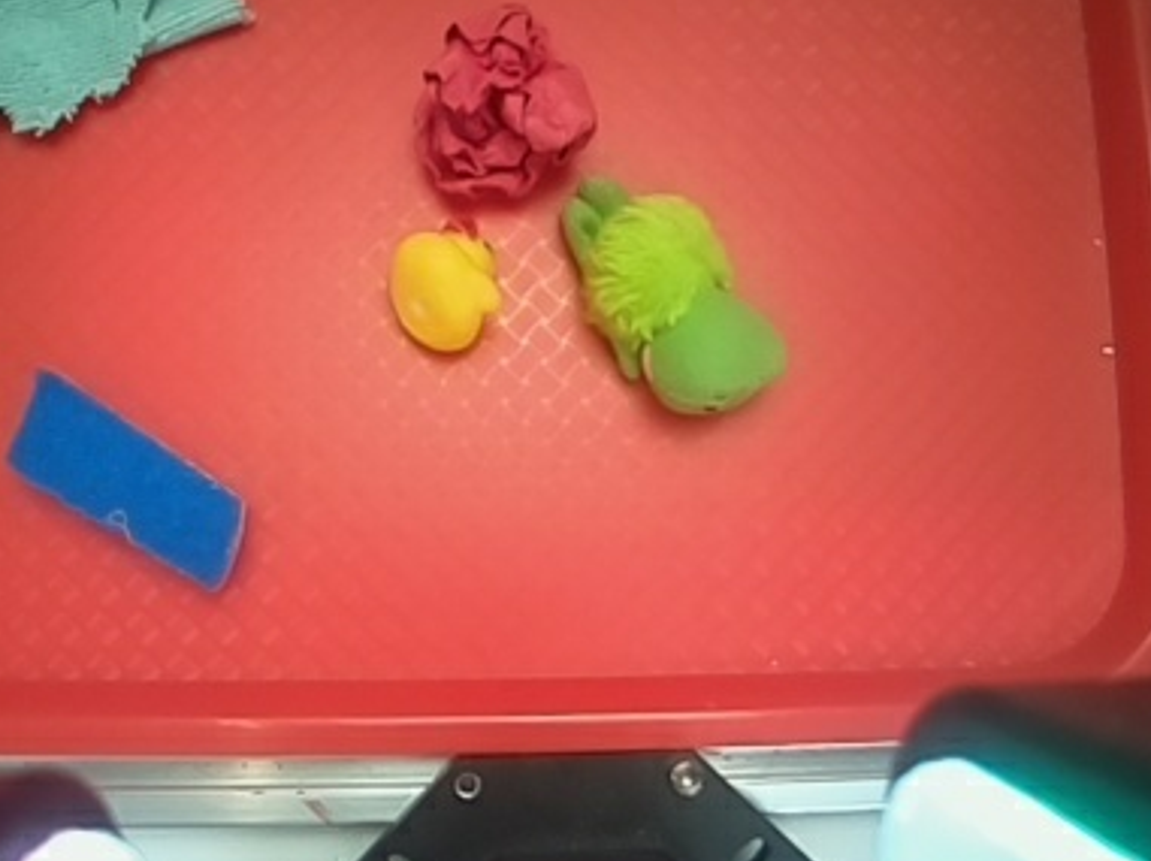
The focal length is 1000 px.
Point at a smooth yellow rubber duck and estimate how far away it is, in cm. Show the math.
Location: (445, 288)
Opposite edges: (444, 231), (444, 351)
Size in pixels = 351 - 231 = 120 px
Real size ≈ 3.2 cm
Distance = focal length · real size / size in pixels = 1000 · 3.2 / 120 = 26.7 cm
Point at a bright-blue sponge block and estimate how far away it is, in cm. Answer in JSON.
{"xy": [128, 478], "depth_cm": 26.5}
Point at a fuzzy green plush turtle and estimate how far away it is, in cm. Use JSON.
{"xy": [675, 300], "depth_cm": 26.2}
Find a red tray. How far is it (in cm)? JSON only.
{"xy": [521, 699], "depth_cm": 27.6}
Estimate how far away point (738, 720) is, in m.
0.273
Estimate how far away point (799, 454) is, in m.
0.293
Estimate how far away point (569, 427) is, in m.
0.289
